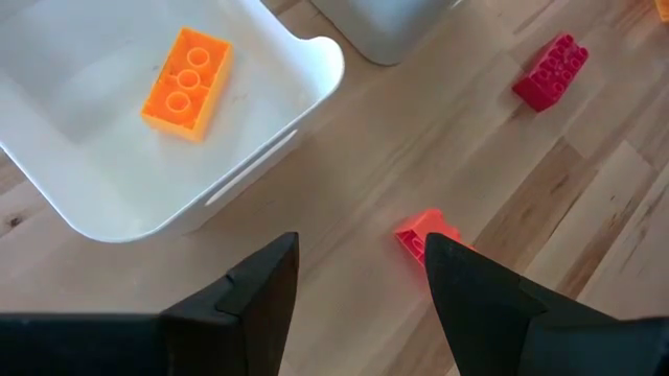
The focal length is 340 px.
**Question:** Camera-to-small red-orange block seen at column 427, row 220 range? Give it in inches.
**Answer:** 8.3

**Question:** Camera-to-orange block seen at column 188, row 80 range? Give it in inches.
**Answer:** 8.1

**Question:** Camera-to-pixel column 310, row 141 range? Give it in inches.
**Answer:** 9.4

**Question:** Camera-to-pixel column 128, row 109 range? Give it in inches.
**Answer:** 8.4

**Question:** Camera-to-pixel column 492, row 303 range? Give it in inches.
**Answer:** 2.8

